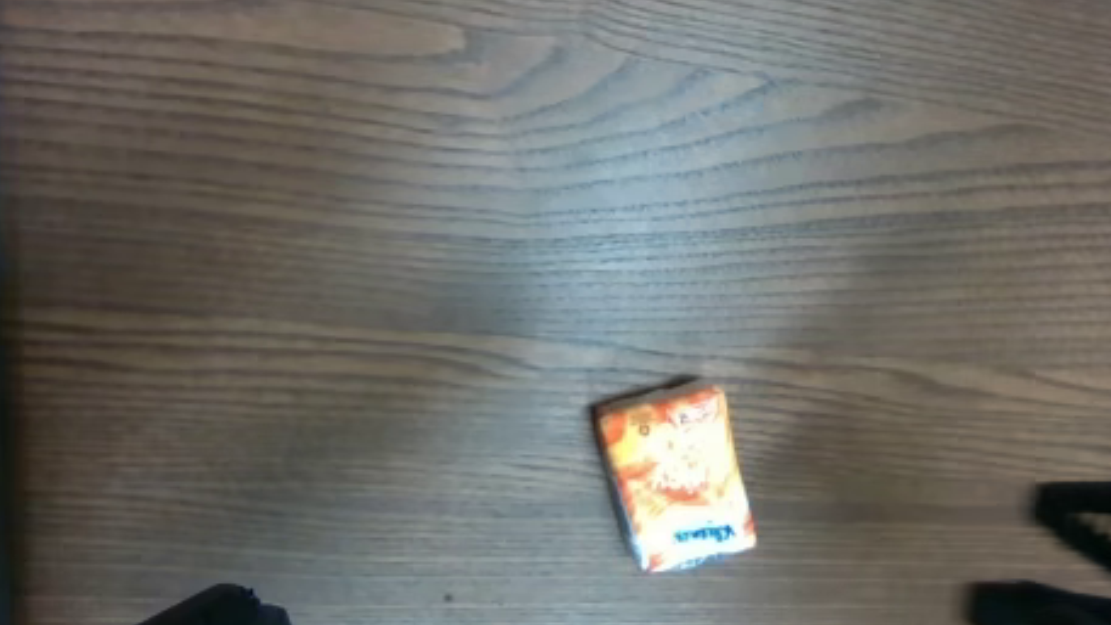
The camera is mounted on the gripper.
Give the depth of the orange packet relative to the camera.

325 millimetres

How much jaw opening does the orange packet require?

52 millimetres

